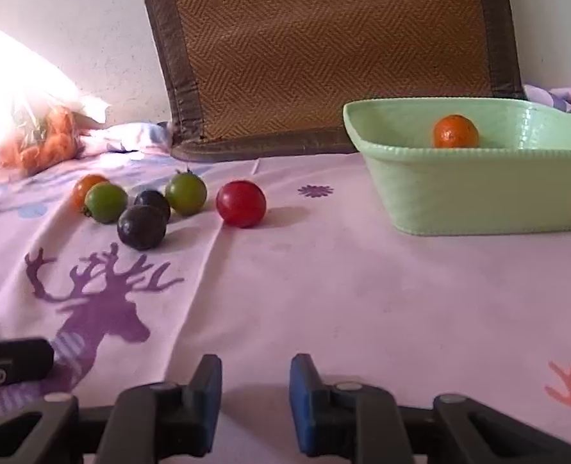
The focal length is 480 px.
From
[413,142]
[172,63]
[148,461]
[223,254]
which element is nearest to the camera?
[148,461]

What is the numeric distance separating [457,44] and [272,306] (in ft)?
1.25

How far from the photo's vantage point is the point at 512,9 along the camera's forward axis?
448 millimetres

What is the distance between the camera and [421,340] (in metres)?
0.18

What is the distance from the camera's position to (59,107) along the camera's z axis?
1.726ft

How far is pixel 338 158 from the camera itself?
411 millimetres

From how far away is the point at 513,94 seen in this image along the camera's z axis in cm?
46.8

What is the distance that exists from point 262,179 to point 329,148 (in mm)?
103

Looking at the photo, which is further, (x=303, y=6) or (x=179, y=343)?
(x=303, y=6)

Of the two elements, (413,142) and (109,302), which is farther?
(413,142)

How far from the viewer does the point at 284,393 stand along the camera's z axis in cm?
16.6

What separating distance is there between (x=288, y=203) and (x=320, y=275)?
0.323 feet

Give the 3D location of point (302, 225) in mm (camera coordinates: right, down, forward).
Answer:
(10, -4, 290)

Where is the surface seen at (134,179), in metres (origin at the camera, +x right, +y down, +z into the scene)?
(-0.134, -0.048, 0.410)

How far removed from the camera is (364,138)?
367 millimetres

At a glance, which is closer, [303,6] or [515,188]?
[515,188]

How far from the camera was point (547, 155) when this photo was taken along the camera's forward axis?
0.716ft

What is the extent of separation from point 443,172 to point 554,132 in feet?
0.55

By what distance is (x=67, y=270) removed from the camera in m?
0.26

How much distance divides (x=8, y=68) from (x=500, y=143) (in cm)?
57.8

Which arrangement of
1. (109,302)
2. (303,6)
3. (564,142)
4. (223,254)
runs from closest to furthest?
1. (109,302)
2. (223,254)
3. (564,142)
4. (303,6)

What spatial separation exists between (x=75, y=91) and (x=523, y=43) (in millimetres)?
540

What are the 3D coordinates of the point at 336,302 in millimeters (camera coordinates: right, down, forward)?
(23, 32, 214)
